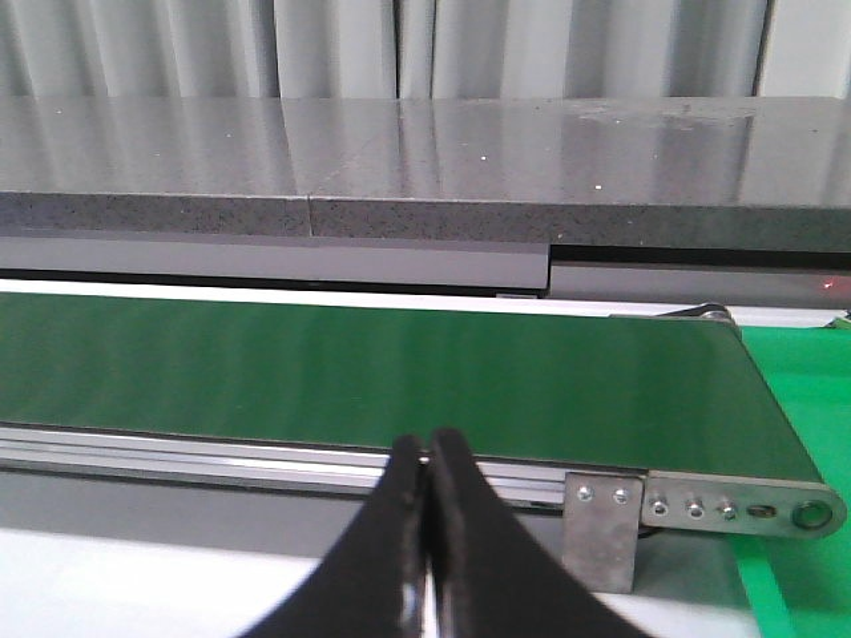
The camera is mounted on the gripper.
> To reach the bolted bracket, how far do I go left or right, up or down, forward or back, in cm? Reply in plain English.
Relative to the jaws and in their own frame, the bolted bracket is 7.7 centimeters right, 11.6 centimeters down and 14.9 centimeters forward.
